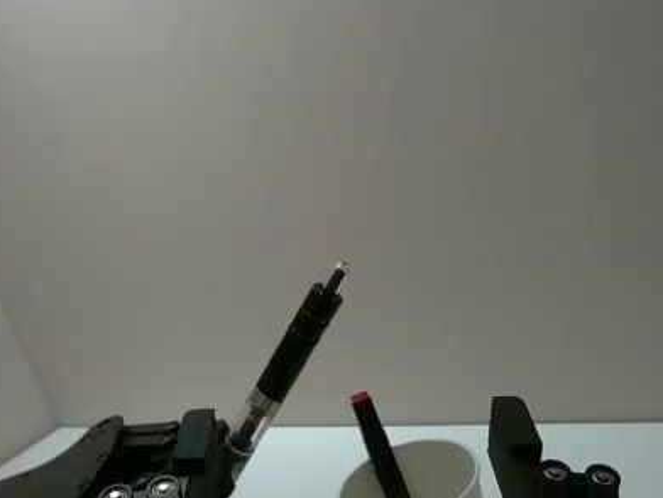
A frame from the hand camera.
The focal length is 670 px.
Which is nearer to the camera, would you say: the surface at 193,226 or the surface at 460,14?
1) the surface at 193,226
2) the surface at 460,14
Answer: 2
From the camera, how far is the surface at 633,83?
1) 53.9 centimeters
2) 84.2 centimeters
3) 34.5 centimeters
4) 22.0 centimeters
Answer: 1
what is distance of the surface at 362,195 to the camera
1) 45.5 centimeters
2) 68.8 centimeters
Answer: 2
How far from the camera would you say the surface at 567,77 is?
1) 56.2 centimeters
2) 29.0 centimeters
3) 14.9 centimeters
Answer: 1
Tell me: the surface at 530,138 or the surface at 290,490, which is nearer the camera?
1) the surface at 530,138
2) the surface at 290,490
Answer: 1
